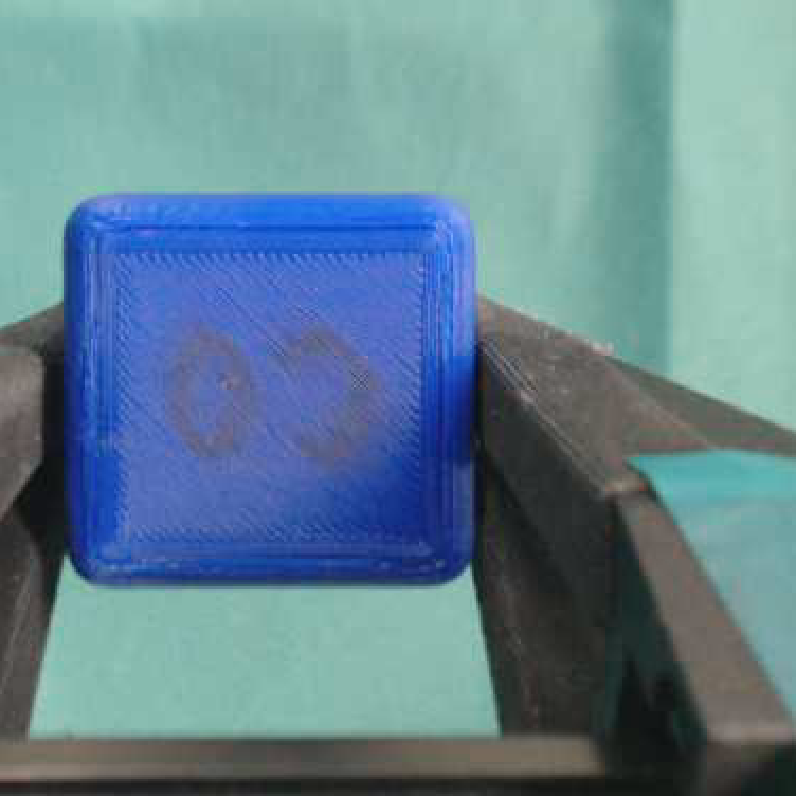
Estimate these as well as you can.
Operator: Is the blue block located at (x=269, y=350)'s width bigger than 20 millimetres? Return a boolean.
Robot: true
